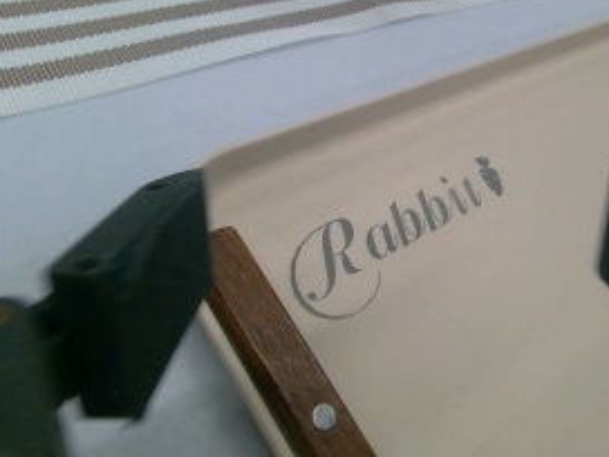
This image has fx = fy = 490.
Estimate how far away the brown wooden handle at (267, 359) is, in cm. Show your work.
True span ≈ 1.6 cm
Edge pixels: (248, 372), (303, 338)
Span in pixels = √((303 − 248)² + (372 − 338)²) = 65 px
Distance from the camera = focal length × true span ÷ span in pixels = 490 × 1.6 ÷ 65 = 12.1 cm
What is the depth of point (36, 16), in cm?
20.7
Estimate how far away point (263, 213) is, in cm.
16.3
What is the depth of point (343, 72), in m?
0.23
